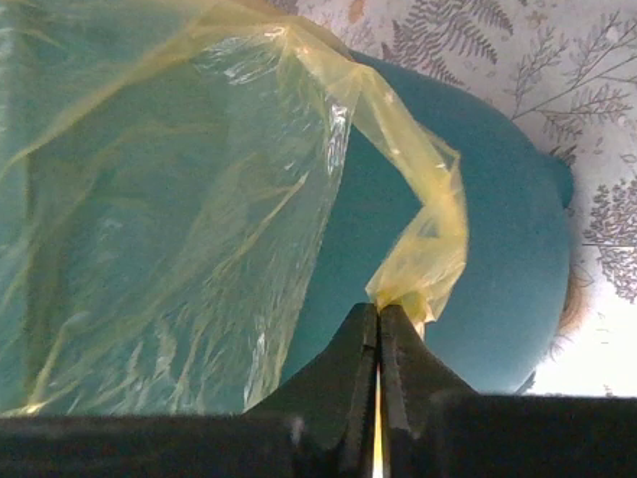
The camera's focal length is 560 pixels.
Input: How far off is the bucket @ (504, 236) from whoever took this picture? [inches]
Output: 8.9 in.
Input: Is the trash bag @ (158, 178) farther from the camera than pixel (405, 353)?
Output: Yes.
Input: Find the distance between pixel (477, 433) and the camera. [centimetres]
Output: 3.2 cm.
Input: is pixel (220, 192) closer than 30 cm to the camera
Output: Yes.
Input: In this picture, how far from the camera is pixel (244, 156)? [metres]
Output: 0.148 m.
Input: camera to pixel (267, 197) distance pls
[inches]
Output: 5.8 in.
